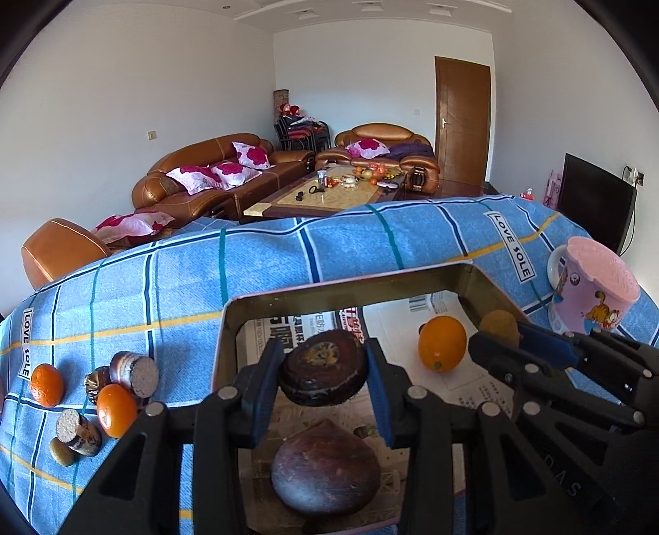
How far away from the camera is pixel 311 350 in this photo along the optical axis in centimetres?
10.8

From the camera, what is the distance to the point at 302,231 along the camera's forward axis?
0.236m

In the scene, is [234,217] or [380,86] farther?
[380,86]

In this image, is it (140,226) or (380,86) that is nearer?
(140,226)

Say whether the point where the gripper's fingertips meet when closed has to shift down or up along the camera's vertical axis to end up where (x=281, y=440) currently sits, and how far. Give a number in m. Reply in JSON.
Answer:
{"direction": "down", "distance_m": 0.061}

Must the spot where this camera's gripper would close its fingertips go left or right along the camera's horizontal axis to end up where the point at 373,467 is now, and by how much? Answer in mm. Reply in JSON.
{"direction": "right", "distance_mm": 22}

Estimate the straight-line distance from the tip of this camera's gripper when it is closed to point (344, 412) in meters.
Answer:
0.051

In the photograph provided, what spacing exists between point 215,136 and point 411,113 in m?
2.859

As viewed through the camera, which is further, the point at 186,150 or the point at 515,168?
the point at 515,168

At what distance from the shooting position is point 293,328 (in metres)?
0.191

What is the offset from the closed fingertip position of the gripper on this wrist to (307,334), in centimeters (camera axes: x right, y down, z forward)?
(-1.1, 0.6, 5.9)

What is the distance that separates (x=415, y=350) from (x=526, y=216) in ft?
0.896

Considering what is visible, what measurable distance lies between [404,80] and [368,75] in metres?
0.569

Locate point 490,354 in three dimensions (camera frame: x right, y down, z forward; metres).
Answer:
(0.088, 0.038, 0.106)

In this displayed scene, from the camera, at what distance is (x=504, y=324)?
111 millimetres

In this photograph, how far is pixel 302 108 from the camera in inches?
136.52

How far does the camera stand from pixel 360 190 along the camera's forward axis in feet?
5.030

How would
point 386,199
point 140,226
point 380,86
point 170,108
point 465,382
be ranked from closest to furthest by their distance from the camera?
point 465,382 → point 140,226 → point 386,199 → point 170,108 → point 380,86

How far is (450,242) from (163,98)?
2.954 m

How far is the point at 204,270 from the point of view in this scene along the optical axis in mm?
206

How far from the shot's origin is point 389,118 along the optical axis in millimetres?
3218

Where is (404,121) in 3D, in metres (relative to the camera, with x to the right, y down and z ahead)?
(1.274, -2.481, 3.189)

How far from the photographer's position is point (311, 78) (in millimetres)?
3130

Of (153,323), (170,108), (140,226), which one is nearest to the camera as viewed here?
(153,323)

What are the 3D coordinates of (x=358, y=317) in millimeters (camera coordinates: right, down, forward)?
(29, 29, 199)

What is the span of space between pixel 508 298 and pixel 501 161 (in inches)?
157.10

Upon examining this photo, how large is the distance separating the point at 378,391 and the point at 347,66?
4.437 metres
